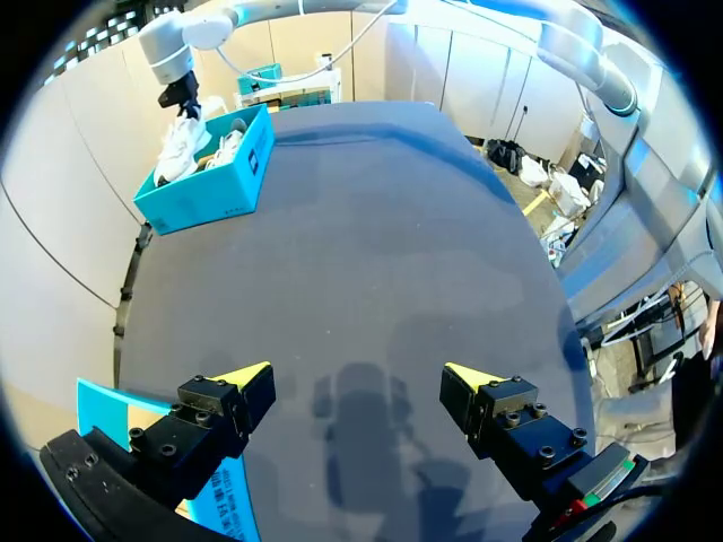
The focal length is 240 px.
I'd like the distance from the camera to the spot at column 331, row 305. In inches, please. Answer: 14.7
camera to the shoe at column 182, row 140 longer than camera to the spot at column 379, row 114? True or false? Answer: False
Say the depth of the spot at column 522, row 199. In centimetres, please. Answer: 166.7
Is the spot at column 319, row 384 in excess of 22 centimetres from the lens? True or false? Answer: True
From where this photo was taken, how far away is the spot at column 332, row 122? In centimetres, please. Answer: 70.6
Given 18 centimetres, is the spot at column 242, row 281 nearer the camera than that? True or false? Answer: False
